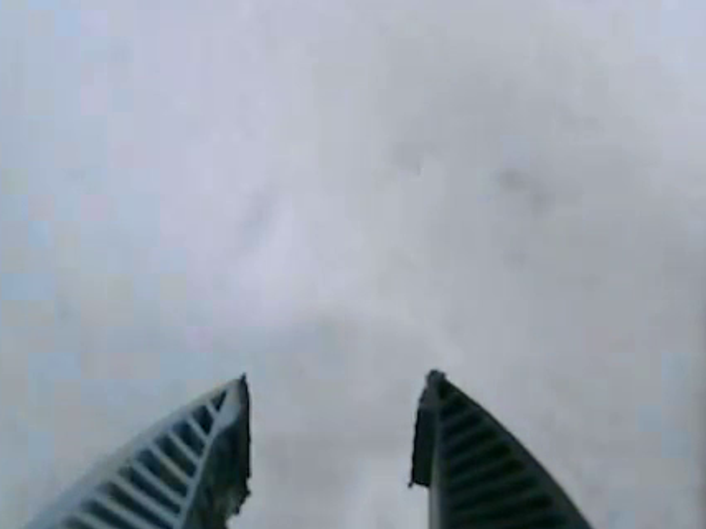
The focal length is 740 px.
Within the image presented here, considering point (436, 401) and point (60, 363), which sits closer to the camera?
point (436, 401)

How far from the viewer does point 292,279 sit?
0.140 m

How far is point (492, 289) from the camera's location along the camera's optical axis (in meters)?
0.142

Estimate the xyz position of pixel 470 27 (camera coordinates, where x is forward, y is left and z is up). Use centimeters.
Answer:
(14.7, -2.3, 4.6)

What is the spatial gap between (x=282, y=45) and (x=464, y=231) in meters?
0.050

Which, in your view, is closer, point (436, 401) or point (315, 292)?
point (436, 401)

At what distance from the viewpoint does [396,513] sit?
13.7cm

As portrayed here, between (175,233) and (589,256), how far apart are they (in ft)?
0.256

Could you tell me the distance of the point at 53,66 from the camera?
14.2 cm

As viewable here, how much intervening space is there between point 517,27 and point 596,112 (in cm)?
2.2

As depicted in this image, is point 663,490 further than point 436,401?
Yes

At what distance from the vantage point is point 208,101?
0.143 m

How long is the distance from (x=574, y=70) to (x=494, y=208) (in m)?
0.031

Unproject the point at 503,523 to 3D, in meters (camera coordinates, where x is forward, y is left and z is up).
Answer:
(0.092, -0.018, -0.032)

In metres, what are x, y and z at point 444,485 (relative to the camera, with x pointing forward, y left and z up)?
(0.099, -0.012, -0.029)

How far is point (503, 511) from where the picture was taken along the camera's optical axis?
0.309 feet

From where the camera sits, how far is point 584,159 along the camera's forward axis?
0.479 feet

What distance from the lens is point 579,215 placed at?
0.145 meters

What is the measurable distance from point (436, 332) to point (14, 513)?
8.5 centimetres

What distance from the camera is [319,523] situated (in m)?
0.136
